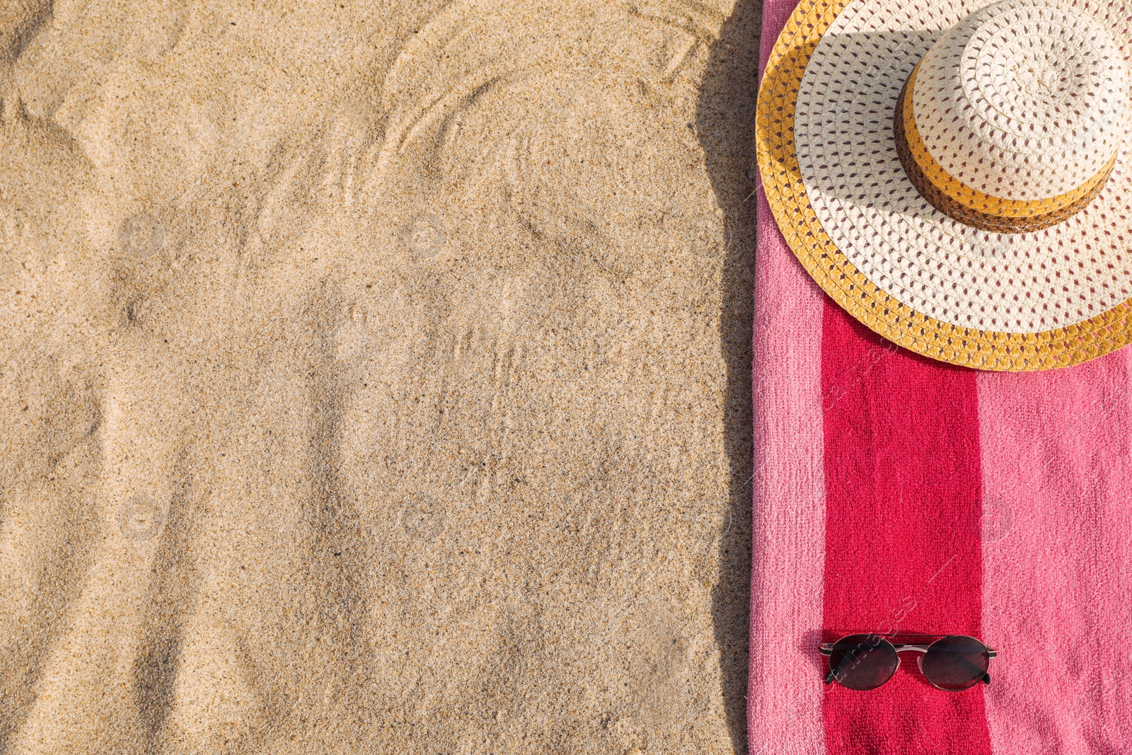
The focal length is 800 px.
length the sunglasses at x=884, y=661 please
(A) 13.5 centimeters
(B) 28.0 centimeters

A

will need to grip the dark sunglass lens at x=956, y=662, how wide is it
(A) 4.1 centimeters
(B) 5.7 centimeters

B

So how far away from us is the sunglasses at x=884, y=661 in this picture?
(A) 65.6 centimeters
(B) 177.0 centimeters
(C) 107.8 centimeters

A

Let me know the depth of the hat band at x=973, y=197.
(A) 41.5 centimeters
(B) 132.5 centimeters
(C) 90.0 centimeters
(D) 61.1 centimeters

D

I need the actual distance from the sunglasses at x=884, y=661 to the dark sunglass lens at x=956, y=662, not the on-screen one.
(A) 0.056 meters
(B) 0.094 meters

A

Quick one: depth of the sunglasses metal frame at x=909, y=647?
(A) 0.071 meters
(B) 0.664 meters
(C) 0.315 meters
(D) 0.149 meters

B

